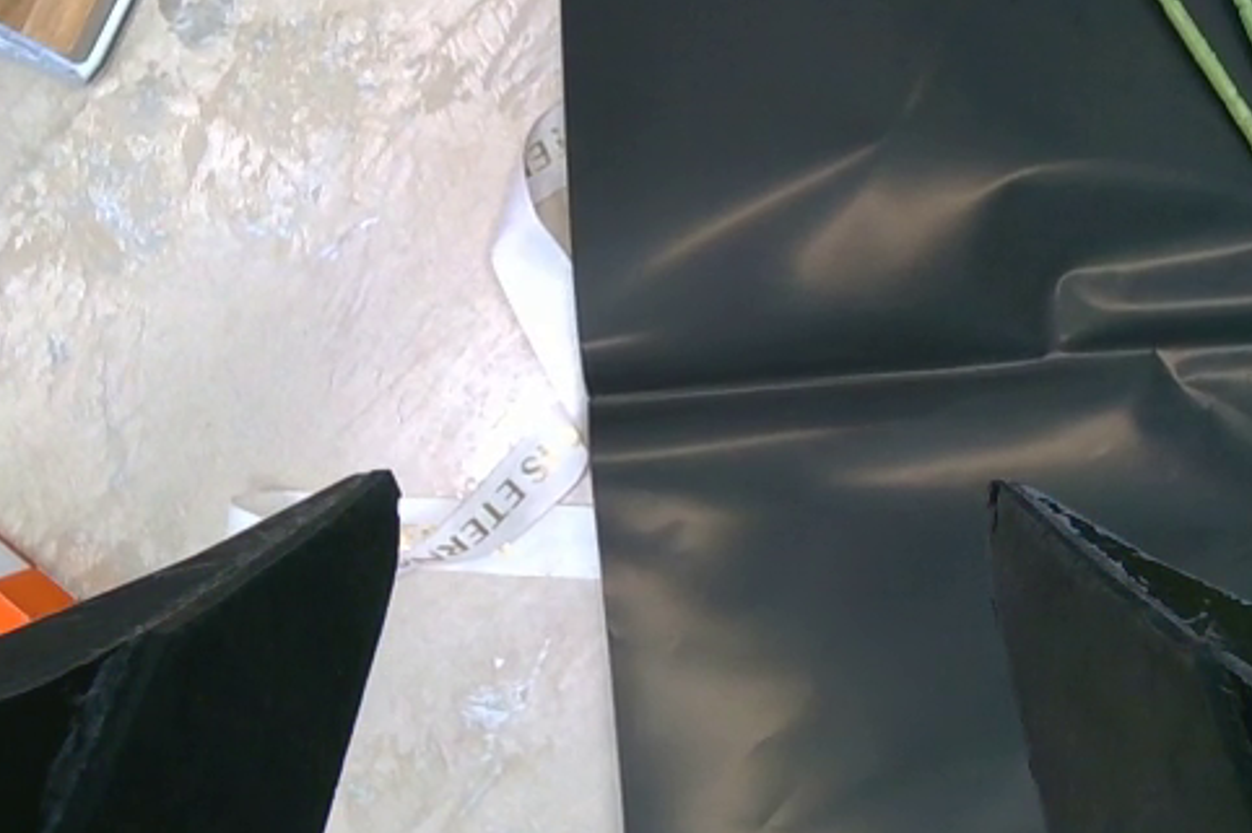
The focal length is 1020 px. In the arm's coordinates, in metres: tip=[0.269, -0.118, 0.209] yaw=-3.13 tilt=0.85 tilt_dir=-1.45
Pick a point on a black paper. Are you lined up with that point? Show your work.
Black paper: at (926, 224)
Going straight down, the gripper lands at: (781, 404)
Error right in the picture ≈ 0.048 m
Error up in the picture ≈ 0.059 m
Picture right, in the arm's axes = (cos(yaw), sin(yaw)) = (cos(-3.13), sin(-3.13)) = (-1.000, -0.012)
Picture up, in the arm's axes = (-sin(yaw), cos(yaw)) = (0.012, -1.000)
Move = error right · picture right + error up · picture up = 0.048 · (-1.000, -0.012) + 0.059 · (0.012, -1.000) = (-0.047, -0.060) m
New position = tip + move = (0.269, -0.118) + (-0.047, -0.060) = (0.222, -0.178) m
Length of the move = √((-0.047)² + (-0.060)²) = 0.076 m
Lined up (within 0.02 m)? 0.076 ≥ 0.02, so no
